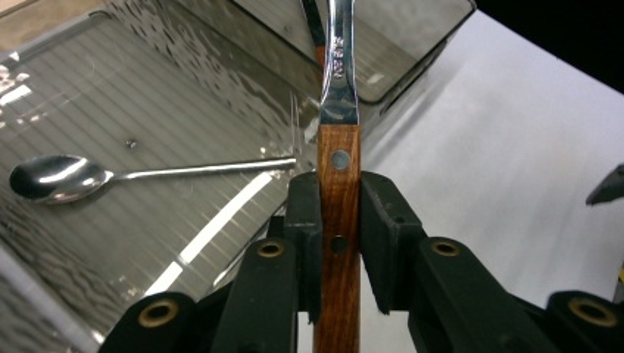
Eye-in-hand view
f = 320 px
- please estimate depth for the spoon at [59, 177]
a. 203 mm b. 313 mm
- a
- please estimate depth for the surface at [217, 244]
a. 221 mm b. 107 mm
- a
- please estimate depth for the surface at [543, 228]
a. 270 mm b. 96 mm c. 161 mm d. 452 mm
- a
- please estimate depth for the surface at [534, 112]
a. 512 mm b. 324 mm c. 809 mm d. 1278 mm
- b
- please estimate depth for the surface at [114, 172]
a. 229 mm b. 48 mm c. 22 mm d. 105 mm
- a
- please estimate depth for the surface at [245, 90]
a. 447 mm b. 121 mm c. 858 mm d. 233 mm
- d
